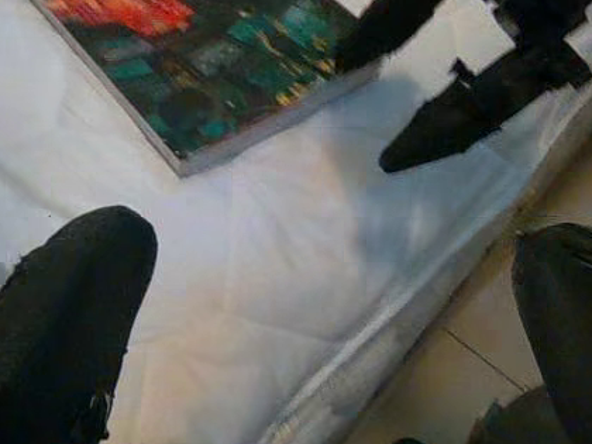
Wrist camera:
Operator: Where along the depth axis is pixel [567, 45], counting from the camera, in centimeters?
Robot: roughly 21.8 centimeters
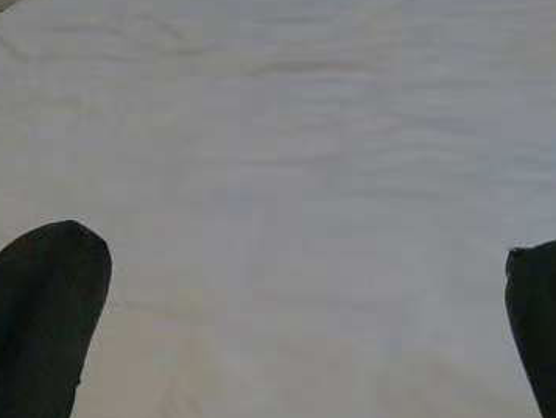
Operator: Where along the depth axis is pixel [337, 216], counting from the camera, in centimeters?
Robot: roughly 41.8 centimeters
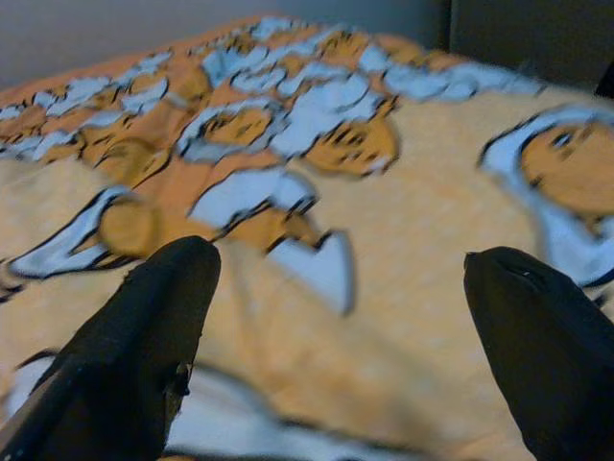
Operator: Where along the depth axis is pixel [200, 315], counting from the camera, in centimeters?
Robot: roughly 9.1 centimeters
